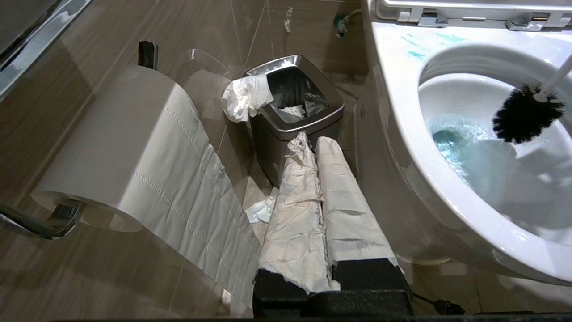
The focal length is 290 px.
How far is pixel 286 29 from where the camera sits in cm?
99.0

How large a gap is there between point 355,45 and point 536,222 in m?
0.757

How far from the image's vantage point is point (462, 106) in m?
0.620

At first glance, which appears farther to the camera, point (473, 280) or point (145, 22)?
point (473, 280)

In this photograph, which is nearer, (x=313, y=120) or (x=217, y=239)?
(x=217, y=239)

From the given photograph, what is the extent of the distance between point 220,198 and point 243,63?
49.1cm

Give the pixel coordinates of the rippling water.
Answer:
(451, 143)

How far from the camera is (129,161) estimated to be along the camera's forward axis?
181mm

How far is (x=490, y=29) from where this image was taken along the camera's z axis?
0.557 m

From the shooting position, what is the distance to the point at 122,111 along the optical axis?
0.192 metres

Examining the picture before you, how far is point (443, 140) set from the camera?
25.93 inches

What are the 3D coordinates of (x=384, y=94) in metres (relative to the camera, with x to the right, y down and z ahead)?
(0.167, -0.114, 0.484)

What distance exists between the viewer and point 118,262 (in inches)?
12.34

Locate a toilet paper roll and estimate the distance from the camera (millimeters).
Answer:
(125,143), 184 millimeters

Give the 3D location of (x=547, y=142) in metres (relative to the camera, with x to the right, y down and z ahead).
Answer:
(0.475, -0.035, 0.520)

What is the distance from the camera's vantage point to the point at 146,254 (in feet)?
1.192

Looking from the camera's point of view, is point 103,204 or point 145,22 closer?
point 103,204

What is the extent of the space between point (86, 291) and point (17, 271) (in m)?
0.078

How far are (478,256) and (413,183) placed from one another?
4.95 inches
